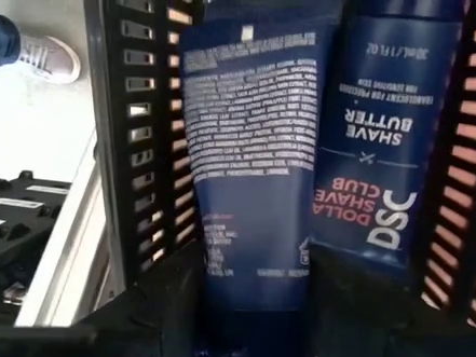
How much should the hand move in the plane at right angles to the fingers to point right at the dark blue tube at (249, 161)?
left 0.3 centimetres, then up 3.3 centimetres
